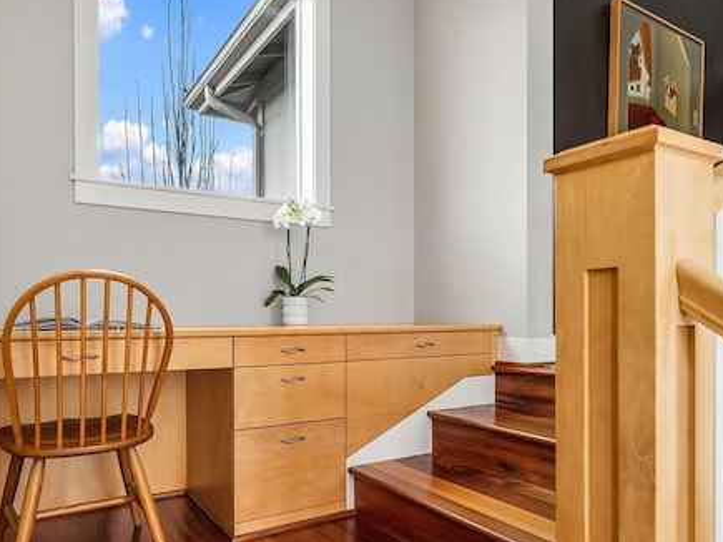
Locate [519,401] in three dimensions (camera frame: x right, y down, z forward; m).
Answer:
(0.70, 0.58, 2.80)

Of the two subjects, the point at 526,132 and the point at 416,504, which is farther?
the point at 526,132

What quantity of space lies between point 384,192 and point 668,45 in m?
1.91

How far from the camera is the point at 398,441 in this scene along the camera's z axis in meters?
2.66

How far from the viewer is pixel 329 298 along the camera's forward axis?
129 inches

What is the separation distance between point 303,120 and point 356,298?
102 centimetres

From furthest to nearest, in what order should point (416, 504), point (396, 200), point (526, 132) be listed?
point (396, 200)
point (526, 132)
point (416, 504)

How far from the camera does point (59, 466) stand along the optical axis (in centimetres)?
245

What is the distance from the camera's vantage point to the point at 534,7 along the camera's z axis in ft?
9.57

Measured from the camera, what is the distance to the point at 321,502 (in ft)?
8.03

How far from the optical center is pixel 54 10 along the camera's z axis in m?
2.48

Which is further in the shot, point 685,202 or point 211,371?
point 211,371

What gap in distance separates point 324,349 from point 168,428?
2.68ft

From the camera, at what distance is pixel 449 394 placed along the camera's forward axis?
2.82 metres

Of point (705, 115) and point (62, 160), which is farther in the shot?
point (705, 115)

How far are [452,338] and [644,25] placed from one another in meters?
2.16

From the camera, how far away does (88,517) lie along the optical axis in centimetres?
245

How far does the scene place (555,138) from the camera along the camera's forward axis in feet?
10.2

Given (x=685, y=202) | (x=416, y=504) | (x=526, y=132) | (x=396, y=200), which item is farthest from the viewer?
(x=396, y=200)

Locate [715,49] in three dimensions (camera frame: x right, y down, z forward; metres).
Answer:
(2.28, -1.44, 3.96)

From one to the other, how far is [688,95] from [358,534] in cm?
323

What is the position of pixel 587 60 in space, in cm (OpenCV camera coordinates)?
(120, -112, 324)

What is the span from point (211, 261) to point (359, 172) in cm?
103
